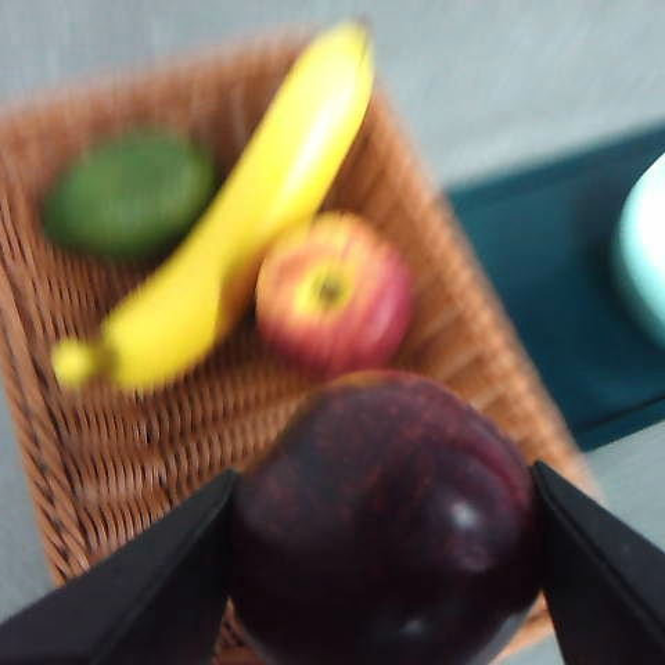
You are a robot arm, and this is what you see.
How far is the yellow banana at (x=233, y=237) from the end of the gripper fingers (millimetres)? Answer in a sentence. Distance from the claw tips to the yellow banana at (x=233, y=237) is estimated at 194 millimetres.
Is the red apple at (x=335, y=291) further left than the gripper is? yes
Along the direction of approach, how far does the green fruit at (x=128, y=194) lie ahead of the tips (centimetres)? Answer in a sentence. Along the tool axis, the green fruit at (x=128, y=194) sits beyond the tool tip by 18.4 centimetres.
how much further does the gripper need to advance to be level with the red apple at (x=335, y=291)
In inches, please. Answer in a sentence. Measured along the approach axis, the fingertips are short of the red apple at (x=335, y=291) by 5.8 inches.
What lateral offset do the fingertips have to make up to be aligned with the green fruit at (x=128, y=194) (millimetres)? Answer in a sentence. Centering the tool tip on the green fruit at (x=128, y=194) calls for a sideways translation of 118 millimetres left.
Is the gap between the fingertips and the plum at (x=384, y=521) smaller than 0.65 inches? no
